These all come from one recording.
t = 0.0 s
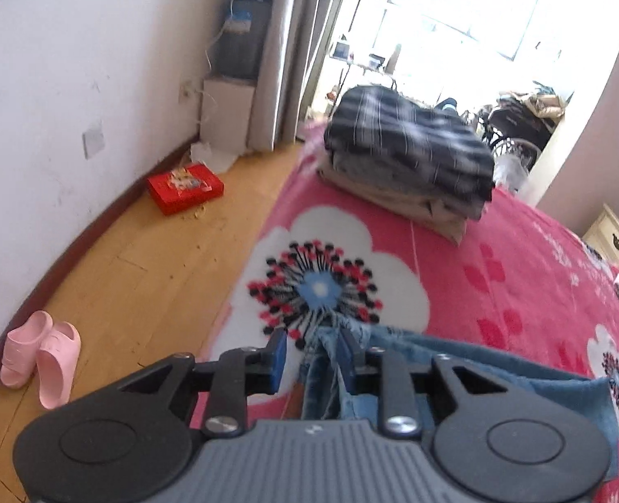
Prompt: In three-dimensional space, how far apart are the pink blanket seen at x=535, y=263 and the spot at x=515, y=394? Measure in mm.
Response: 527

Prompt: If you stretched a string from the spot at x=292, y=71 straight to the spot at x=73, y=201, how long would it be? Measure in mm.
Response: 1060

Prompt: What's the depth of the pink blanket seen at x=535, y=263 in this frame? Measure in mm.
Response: 448

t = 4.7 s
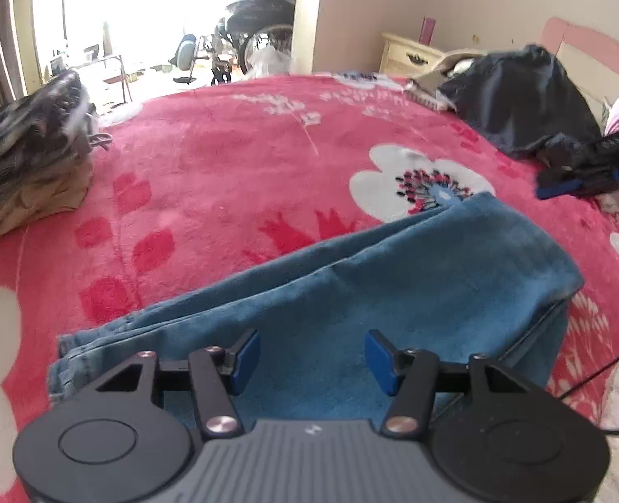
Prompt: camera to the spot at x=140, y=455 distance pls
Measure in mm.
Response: 44

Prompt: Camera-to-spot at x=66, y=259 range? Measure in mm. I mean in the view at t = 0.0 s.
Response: 702

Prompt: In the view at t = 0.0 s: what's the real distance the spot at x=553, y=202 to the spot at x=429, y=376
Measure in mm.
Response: 1924

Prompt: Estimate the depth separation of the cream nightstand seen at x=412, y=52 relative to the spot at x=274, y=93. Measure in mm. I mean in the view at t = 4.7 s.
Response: 771

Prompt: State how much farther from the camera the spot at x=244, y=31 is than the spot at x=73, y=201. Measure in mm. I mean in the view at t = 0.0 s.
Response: 298

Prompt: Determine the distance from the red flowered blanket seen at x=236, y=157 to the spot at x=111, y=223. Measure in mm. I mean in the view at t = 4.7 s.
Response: 148

